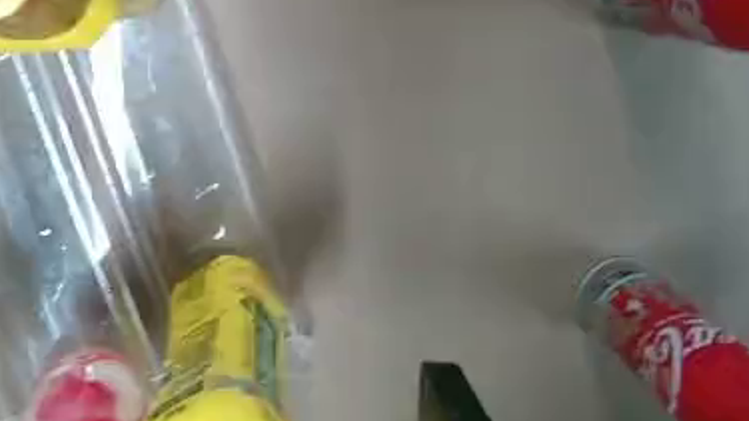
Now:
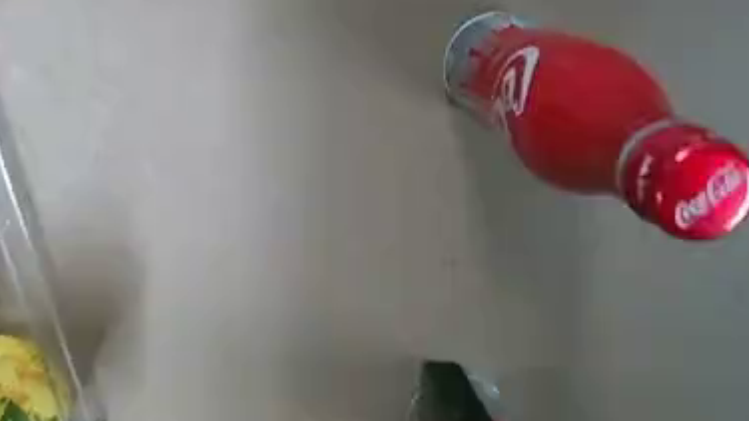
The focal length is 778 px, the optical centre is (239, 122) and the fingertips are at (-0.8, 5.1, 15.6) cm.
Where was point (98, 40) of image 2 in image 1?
out of view
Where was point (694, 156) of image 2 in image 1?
out of view
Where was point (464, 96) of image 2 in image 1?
[626, 5]
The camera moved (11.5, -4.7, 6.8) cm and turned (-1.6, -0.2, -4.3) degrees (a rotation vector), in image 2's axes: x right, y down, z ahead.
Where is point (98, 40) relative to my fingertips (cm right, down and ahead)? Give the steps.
In image 1: out of view, so can't triangulate
Estimated depth ≈ 37.8 cm
Right of the camera = (x − centre x) × depth ÷ focal length = (98 − 239) × 37.8 ÷ 778 = -6.9 cm
Down from the camera = (y − centre y) × depth ÷ focal length = (40 − 122) × 37.8 ÷ 778 = -4.0 cm
Offset = (right, down, depth) − fingertips = (-6.9, -4.0, 37.8) − (-0.8, 5.1, 15.6) = (-6.1, -9.1, 22.2) cm
Would the fingertips close on that exact spot? no
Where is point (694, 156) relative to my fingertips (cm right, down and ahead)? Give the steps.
In image 1: out of view, so can't triangulate
Estimated depth ≈ 19.5 cm
Right of the camera = (x − centre x) × depth ÷ focal length = (694 − 239) × 19.5 ÷ 778 = 11.4 cm
Down from the camera = (y − centre y) × depth ÷ focal length = (156 − 122) × 19.5 ÷ 778 = 0.9 cm
Offset = (right, down, depth) − fingertips = (11.4, 0.9, 19.5) − (-0.8, 5.1, 15.6) = (12.2, -4.2, 3.9) cm
Would the fingertips close on that exact spot? no
